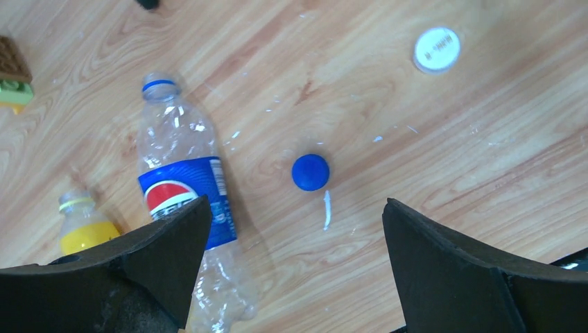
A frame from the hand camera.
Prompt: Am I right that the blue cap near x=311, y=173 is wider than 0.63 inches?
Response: yes

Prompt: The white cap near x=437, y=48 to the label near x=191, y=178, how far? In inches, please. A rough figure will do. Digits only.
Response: 8

